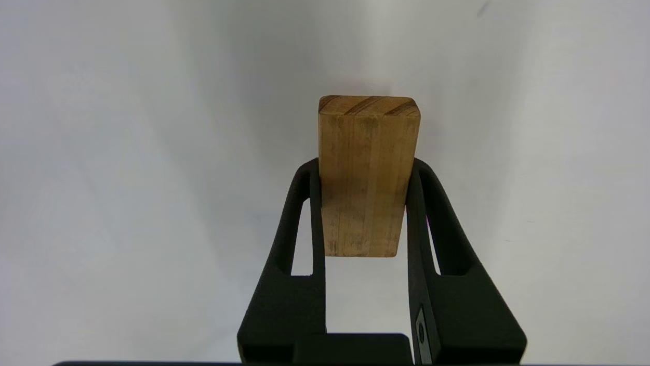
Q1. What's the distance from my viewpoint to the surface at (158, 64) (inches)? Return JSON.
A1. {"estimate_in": 6}

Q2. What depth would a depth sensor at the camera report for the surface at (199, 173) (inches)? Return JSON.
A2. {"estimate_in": 8}

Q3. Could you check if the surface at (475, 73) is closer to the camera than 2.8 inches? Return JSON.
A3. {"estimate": false}

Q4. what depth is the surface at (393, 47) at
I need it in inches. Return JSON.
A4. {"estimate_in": 6}

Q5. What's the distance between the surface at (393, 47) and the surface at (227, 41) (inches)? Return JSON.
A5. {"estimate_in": 3}

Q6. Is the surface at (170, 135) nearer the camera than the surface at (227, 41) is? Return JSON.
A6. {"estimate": false}

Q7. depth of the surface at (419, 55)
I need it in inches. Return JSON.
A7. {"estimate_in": 6}

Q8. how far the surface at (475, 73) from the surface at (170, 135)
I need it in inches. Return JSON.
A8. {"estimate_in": 6}

